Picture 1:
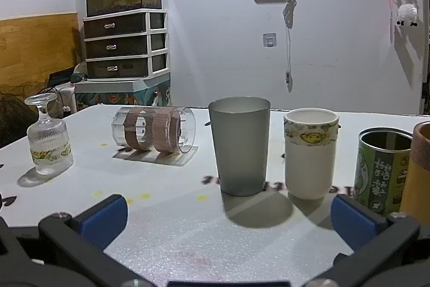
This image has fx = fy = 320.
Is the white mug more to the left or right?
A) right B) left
A) right
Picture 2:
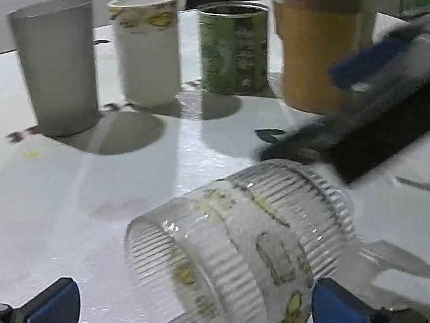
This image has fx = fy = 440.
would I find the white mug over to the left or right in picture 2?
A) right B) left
B) left
